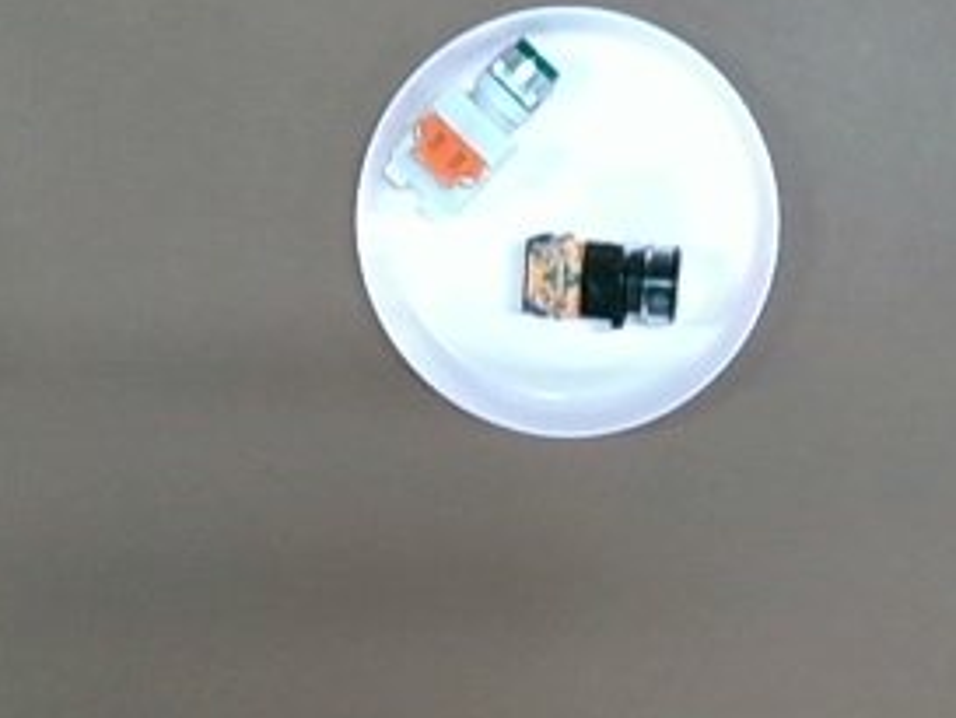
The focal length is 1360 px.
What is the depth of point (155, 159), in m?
0.609
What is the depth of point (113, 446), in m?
0.637
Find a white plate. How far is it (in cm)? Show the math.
Location: (646, 152)
Endpoints: (565, 8), (565, 436)
Size in the image = 436 - 8 = 428 px
Real size ≈ 18.5 cm
Distance from the camera = focal length · real size / size in the image = 1360 · 18.5 / 428 = 58.8 cm
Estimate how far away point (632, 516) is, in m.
0.634
